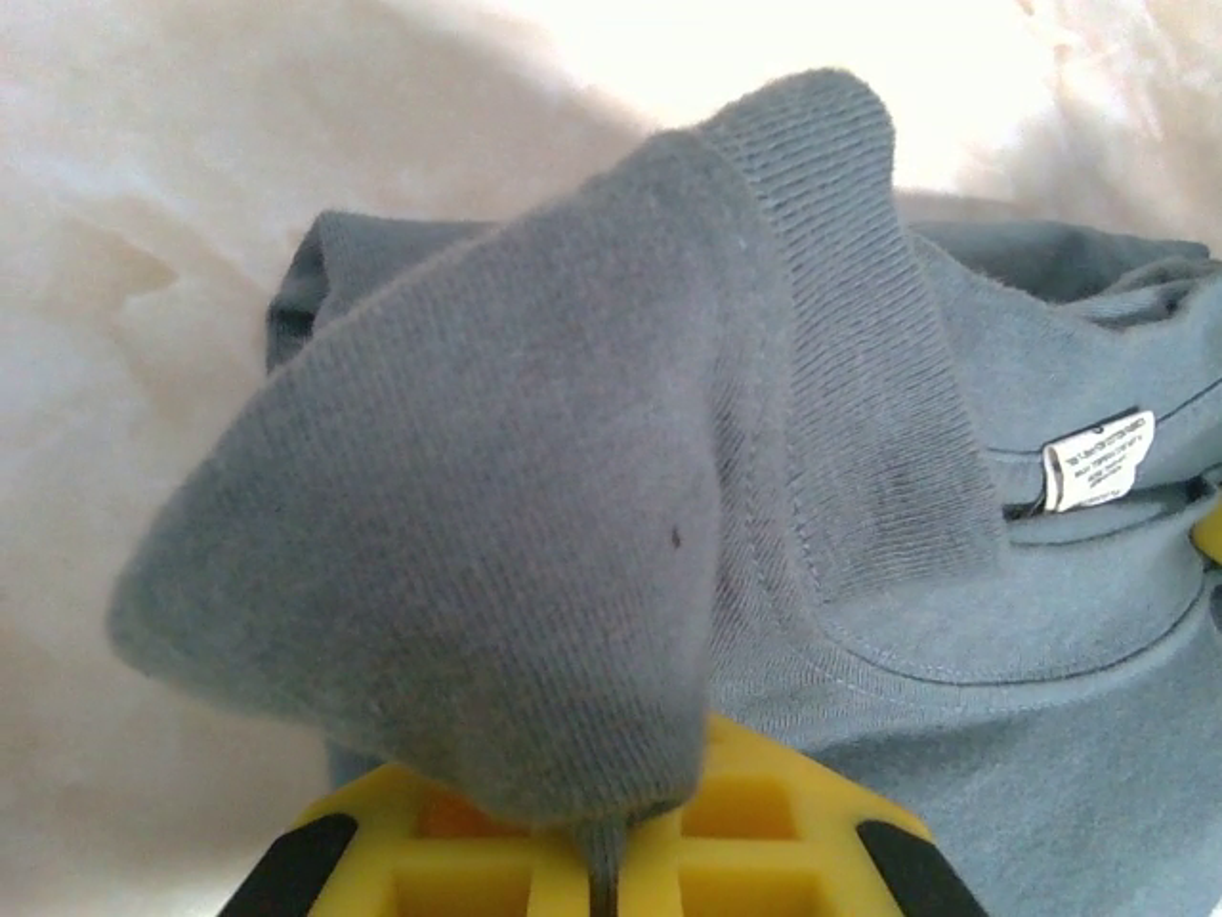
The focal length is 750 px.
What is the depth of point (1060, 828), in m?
0.13
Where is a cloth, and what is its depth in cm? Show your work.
Location: (655, 449)
Edges: (660, 808), (731, 105)
Apparent size = sqrt((731 - 660)^2 + (808 - 105)^2) = 707 px
Actual size ≈ 6.2 cm
Distance from the camera = focal length * actual size / apparent size = 750 * 6.2 / 707 = 6.6 cm
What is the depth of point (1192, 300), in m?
0.13
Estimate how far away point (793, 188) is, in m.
0.07
